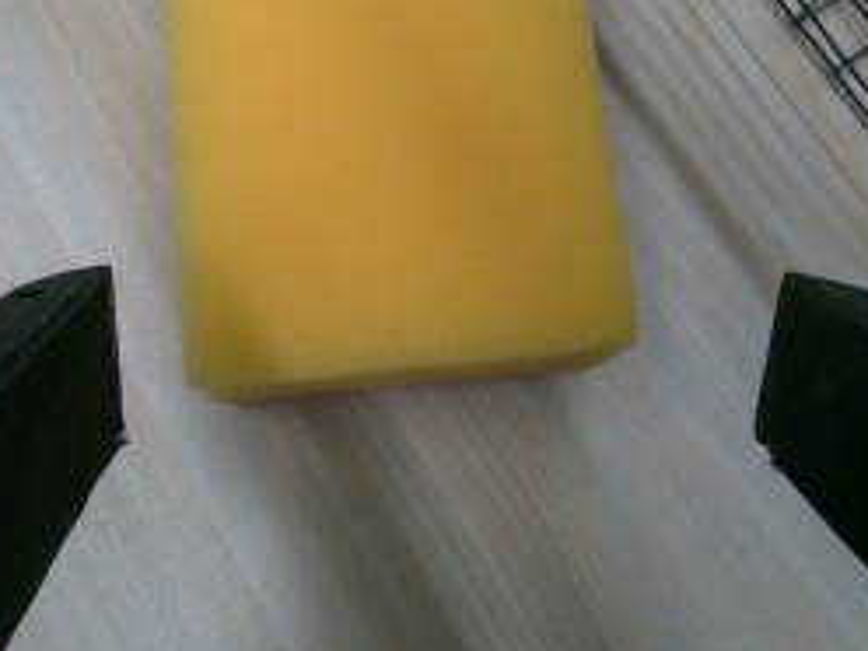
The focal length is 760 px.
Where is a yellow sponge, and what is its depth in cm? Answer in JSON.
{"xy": [393, 110], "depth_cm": 12.0}
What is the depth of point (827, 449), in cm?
8.2
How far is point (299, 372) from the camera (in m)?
0.114
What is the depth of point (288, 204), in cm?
11.8
